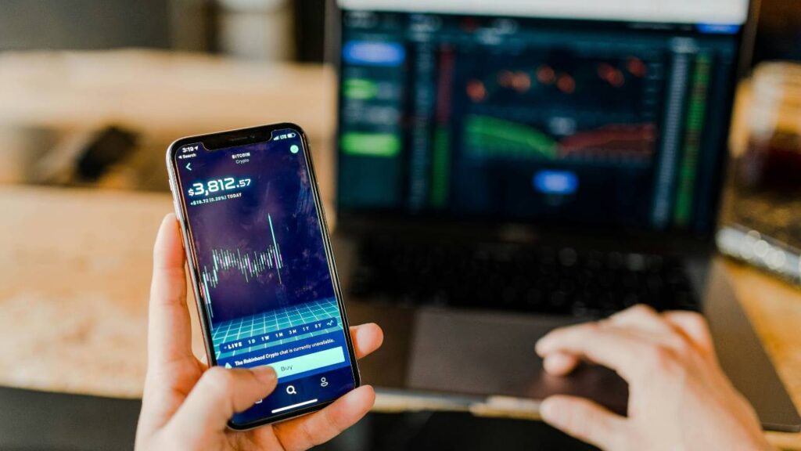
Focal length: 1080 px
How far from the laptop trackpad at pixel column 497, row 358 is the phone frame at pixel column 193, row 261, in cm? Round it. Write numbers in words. Twenty-one centimetres.
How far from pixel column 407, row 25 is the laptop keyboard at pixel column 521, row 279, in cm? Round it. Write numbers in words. Twenty-one centimetres.
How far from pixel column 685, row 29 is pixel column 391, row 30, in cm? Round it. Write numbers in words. Twenty-one centimetres.
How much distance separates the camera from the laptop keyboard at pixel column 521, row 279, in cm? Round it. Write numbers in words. Seventy-six centimetres.
